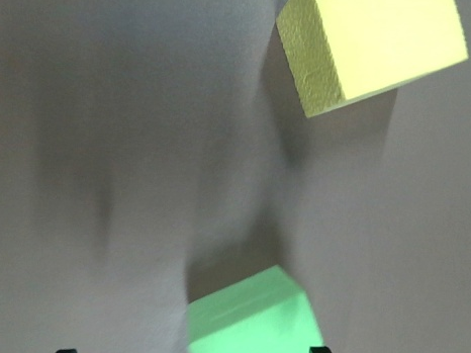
From the camera's view, would pushing the green block located at x=253, y=330 on its right side make it slide toward the yellow block located at x=365, y=30?
[A] no [B] yes
=> A
Shifting the green block located at x=253, y=330 which way, left or right in the camera view, would widen the horizontal gap between it and the yellow block located at x=365, y=30?
[A] left [B] right
=> A
